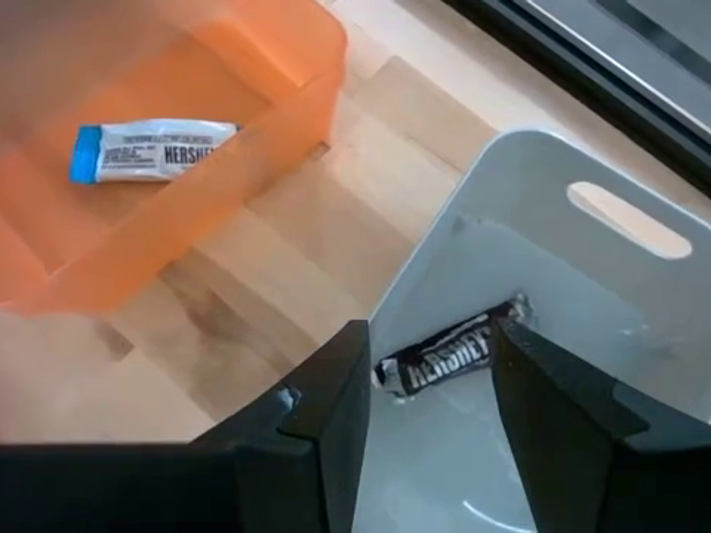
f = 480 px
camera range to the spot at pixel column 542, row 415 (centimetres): 8.0
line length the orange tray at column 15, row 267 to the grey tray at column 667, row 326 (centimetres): 32.2
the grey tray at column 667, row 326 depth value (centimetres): 22.1
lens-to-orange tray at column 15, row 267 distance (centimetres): 25.3
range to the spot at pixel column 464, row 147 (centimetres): 27.4
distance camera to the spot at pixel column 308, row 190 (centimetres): 26.7
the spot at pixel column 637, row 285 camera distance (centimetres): 22.2
